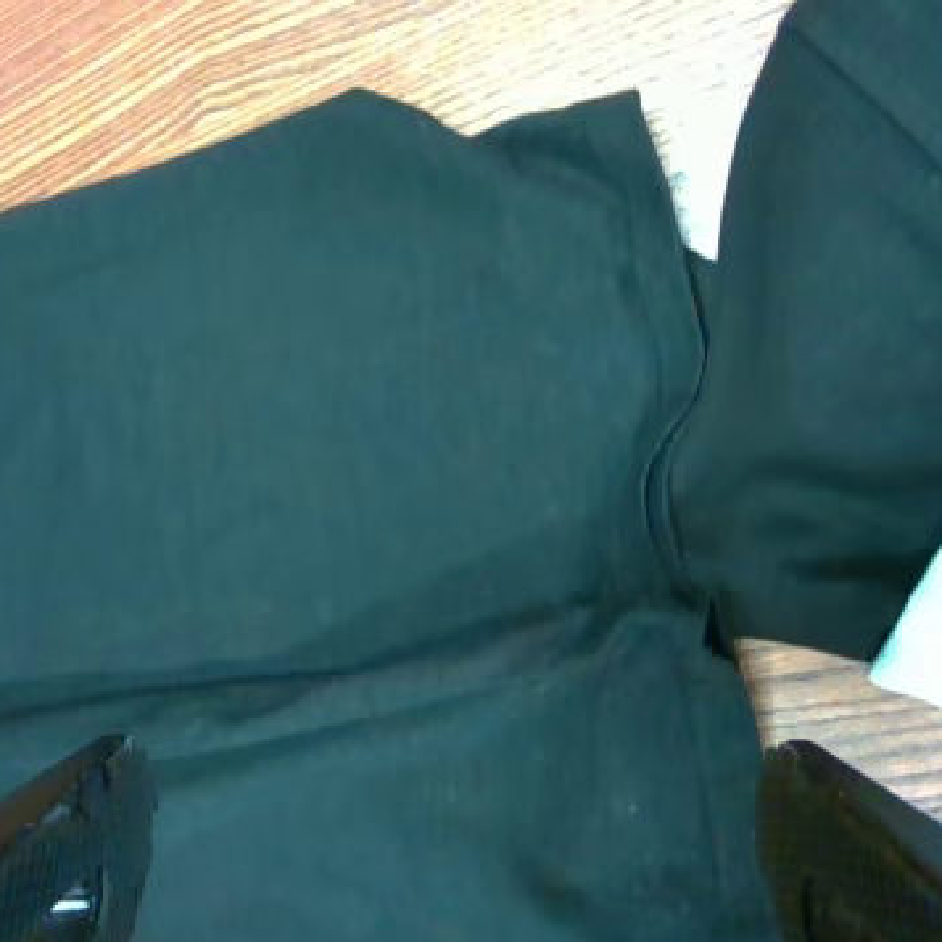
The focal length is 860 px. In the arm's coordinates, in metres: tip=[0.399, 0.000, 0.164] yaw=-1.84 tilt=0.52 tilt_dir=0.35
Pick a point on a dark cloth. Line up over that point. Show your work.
Dark cloth: at (837, 449)
Going straight down, the gripper lands at: (630, 583)
Error right in the image ≈ 0.056 m
Error up in the image ≈ 0.040 m
Image right, in the arm's axes = (cos(yaw), sin(yaw)) = (cos(-1.84), sin(-1.84)) = (-0.266, -0.964)
Image up, in the arm's axes = (-sin(yaw), cos(yaw)) = (0.964, -0.266)
Move = error right × image right + error up × image up = 0.056 × (-0.266, -0.964) + 0.040 × (0.964, -0.266) = (0.024, -0.065) m
Target = tip + move = (0.399, 0.000) + (0.024, -0.065) = (0.423, -0.065) m
Distance to move = √(0.024² + (-0.065)²) = 0.069 m
Lined up to begin with (within 0.02 m)? 0.069 ≥ 0.02, so no
